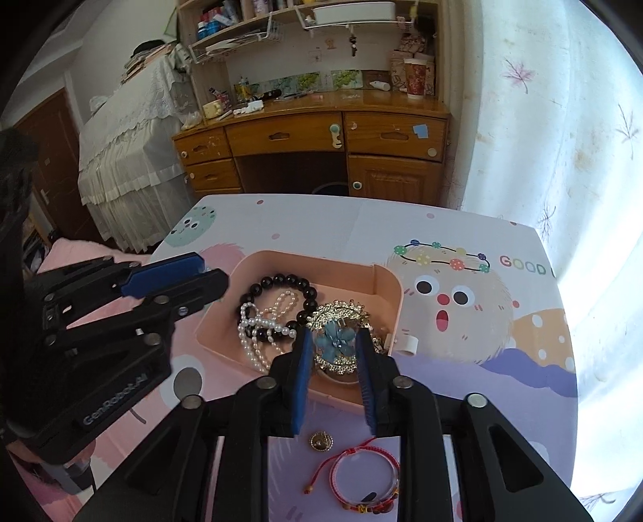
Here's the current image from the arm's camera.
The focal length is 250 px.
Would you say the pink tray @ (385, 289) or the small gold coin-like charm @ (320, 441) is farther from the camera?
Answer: The pink tray
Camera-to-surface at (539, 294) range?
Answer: ~237 mm
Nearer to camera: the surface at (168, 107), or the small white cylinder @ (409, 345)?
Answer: The small white cylinder @ (409, 345)
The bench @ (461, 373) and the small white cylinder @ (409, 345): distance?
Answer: ~68 mm
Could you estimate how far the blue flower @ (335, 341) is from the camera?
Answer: ~212 mm
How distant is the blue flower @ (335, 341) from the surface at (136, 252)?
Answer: ~1877 mm
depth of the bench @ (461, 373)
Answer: ~200 mm
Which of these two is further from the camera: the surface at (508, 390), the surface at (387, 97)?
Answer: The surface at (387, 97)
